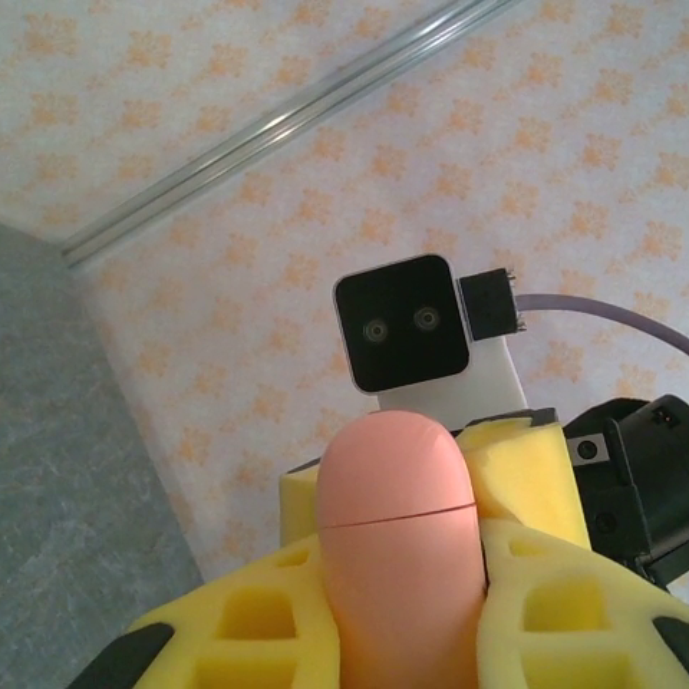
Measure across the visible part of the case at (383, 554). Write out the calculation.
Physical span ≈ 2.0 cm
Edges: (321, 562), (480, 544)
Apparent span = √((480 − 321)² + (562 − 544)²) = 160 px
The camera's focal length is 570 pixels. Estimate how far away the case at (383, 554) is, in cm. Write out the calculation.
Distance = focal length × physical span ÷ apparent span = 570 × 2.0 ÷ 160 = 7.1 cm
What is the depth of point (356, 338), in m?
0.189
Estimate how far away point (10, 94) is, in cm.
57.0
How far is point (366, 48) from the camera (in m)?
0.770
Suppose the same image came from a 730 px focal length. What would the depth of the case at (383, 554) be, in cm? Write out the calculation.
Distance = focal length × physical span ÷ apparent span = 730 × 2.0 ÷ 160 = 9.1 cm
